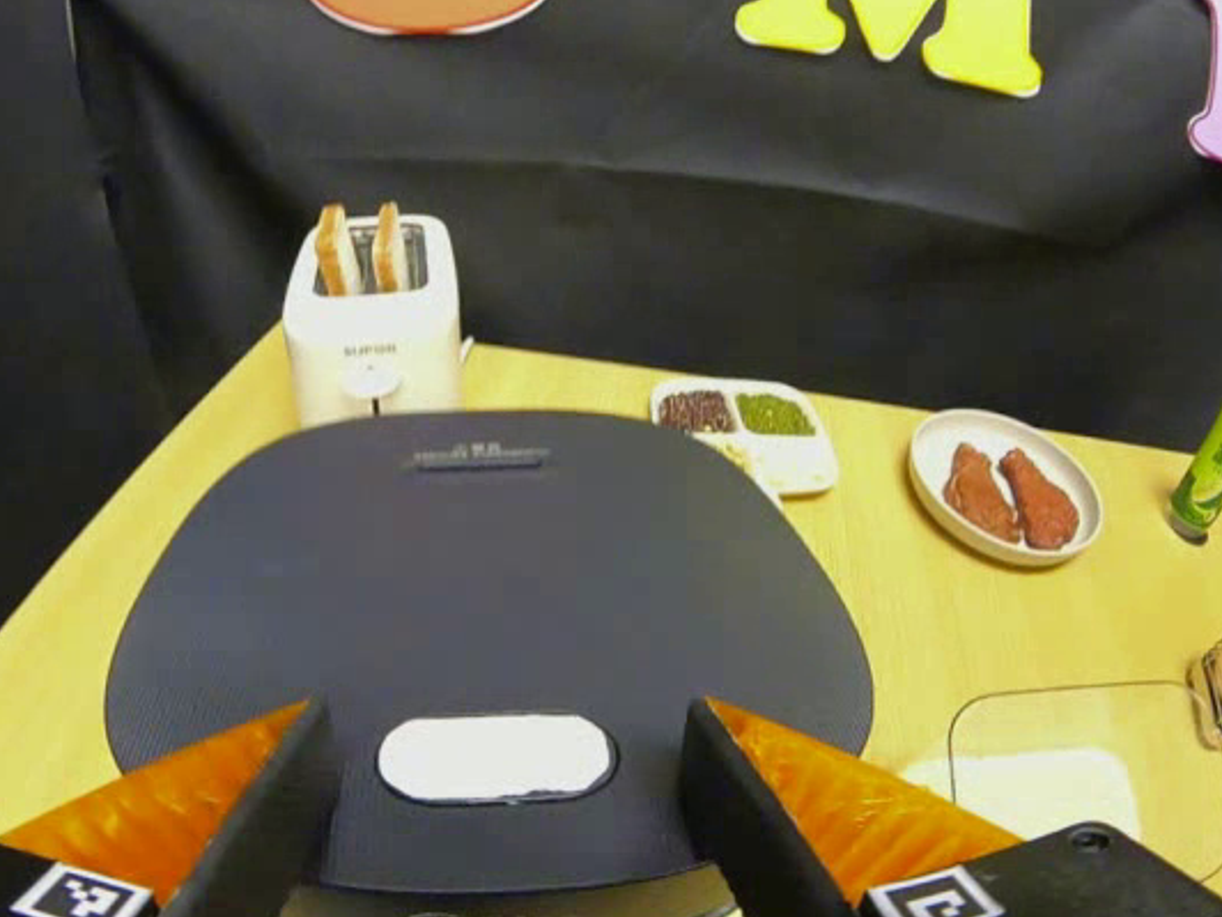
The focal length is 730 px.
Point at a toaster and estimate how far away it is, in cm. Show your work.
Pixel: (370, 345)
Edge pixels: (283, 329), (458, 309)
Apparent size = √((458 − 283)² + (329 − 309)²) = 176 px
Physical size ≈ 11.5 cm
Distance = focal length × physical size / apparent size = 730 × 11.5 / 176 = 47.7 cm
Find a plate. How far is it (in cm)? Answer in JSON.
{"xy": [993, 430], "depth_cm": 59.1}
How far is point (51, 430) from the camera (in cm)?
72.9
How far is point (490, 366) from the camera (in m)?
0.687
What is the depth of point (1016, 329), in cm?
70.9
